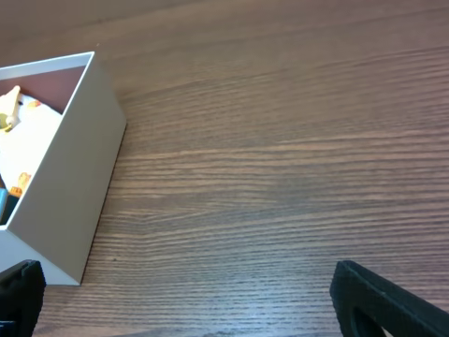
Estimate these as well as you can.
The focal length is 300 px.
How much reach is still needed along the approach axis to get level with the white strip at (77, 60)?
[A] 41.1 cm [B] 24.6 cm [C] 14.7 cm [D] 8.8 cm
B
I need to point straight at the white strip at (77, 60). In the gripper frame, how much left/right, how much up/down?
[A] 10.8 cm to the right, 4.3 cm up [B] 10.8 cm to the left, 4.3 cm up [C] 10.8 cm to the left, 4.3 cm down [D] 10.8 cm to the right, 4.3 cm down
B
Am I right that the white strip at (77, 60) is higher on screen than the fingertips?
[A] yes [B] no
A
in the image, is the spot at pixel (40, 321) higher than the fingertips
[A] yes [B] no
B
